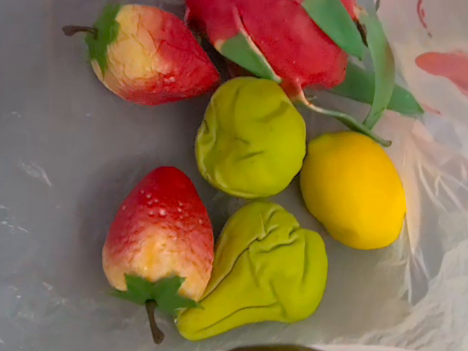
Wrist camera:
Question: the depth at the strawberry at (162, 239) in millimeters? No need to be exact.
Answer: 220 mm.

Question: Would the yellow lemon at (352, 189) go between two walls 110 mm apart?
Answer: Yes.

Question: What's the actual width across the strawberry at (162, 239) in millimeters? No need to be exact.
Answer: 56 mm.

Question: depth from camera for the yellow lemon at (352, 189)
Measure in millimeters. No need to be exact.
Answer: 294 mm.

